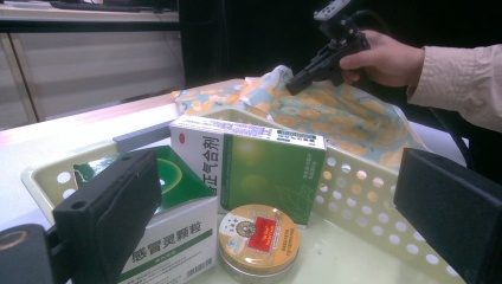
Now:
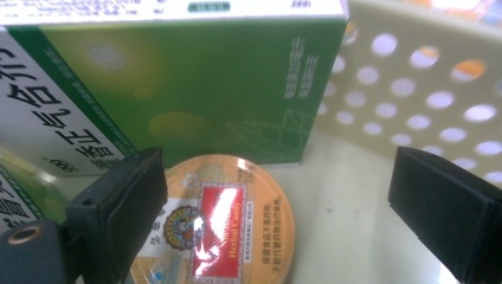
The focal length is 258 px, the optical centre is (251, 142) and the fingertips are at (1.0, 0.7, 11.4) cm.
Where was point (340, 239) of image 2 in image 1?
[325, 268]
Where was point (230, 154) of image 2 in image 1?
[272, 208]
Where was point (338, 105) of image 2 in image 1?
[329, 198]
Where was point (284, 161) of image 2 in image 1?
[298, 222]
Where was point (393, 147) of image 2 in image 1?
[359, 227]
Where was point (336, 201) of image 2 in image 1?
[325, 250]
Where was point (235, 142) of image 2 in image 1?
[276, 200]
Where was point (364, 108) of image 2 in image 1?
[341, 200]
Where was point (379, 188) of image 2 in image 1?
[350, 250]
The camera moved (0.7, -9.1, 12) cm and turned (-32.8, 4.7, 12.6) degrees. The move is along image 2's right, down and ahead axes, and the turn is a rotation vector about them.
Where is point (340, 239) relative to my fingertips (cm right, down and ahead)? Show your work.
Same point in image 1: (325, 268)
Lens distortion: small
Corrected for the turn = (325, 268) rotated by (32.8, -4.7, -12.6) degrees = (305, 97)
Parallax in y = 97 − 239 = -142 px
Pixels from centre = 97 − 142 = -45 px
Depth = (focal length × move down − pixels from centre × move ahead) ÷ parallax = (258 × (-9.1) − (-45) × 12) ÷ (-142) = (-2347.8 − (-540)) ÷ (-142) = -1807.8 ÷ (-142) = 12.7 cm
Right of the camera = (x − centre x) × depth ÷ focal length = (340 − 251) × 12.7 ÷ 258 = 4.4 cm
Down from the camera = (y − centre y) × depth ÷ focal length = (239 − 142) × 12.7 ÷ 258 = 4.8 cm
Offset = (right, down, depth) − fingertips = (4.4, 4.8, 12.7) − (1.0, 0.7, 11.4) = (3.4, 4.1, 1.3) cm
Between the fingers? no
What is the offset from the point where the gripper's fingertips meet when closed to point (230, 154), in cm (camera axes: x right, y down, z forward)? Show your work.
Same point in image 1: (272, 208)
Lens distortion: small
Corrected for the turn = (272, 208) rotated by (32.8, -4.7, -12.6) degrees = (248, 53)
Parallax in y = 53 − 154 = -101 px
Pixels from centre = 53 − 142 = -89 px
Depth = (focal length × move down − pixels from centre × move ahead) ÷ parallax = (258 × (-9.1) − (-89) × 12) ÷ (-101) = (-2347.8 − (-1068)) ÷ (-101) = -1279.8 ÷ (-101) = 12.7 cm
Right of the camera = (x − centre x) × depth ÷ focal length = (230 − 251) × 12.7 ÷ 258 = -1.0 cm
Down from the camera = (y − centre y) × depth ÷ focal length = (154 − 142) × 12.7 ÷ 258 = 0.6 cm
Offset = (right, down, depth) − fingertips = (-1.0, 0.6, 12.7) − (1.0, 0.7, 11.4) = (-2.0, -0.1, 1.3) cm
Between the fingers? maybe
